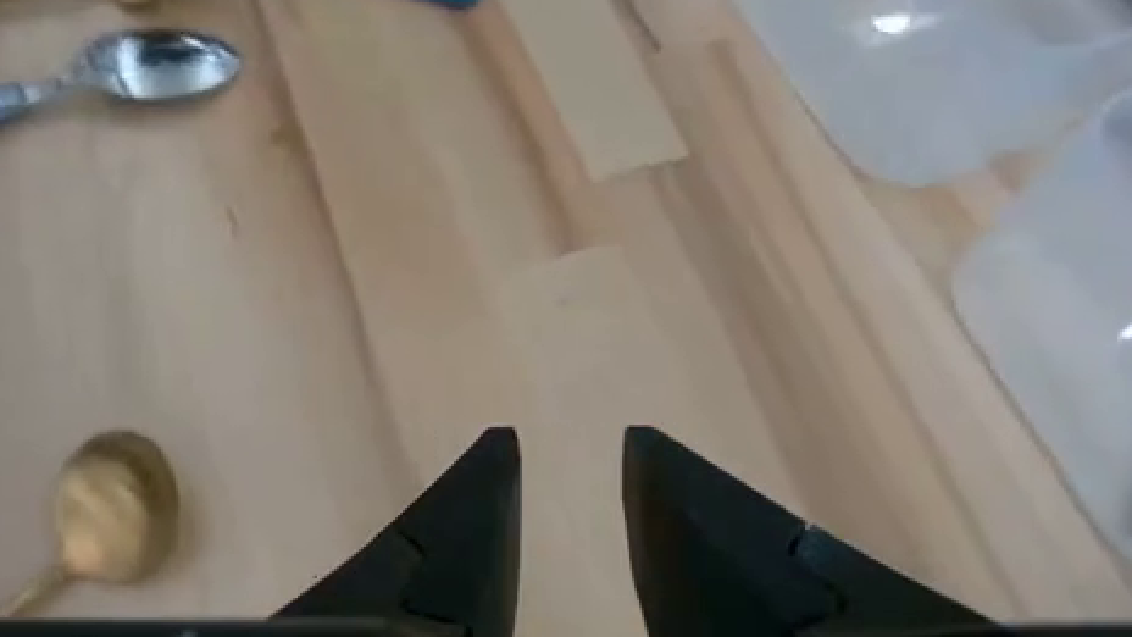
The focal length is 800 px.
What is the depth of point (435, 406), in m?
0.244
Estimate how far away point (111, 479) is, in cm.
20.9
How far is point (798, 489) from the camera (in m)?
0.246
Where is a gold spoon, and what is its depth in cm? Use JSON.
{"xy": [118, 501], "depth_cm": 20.8}
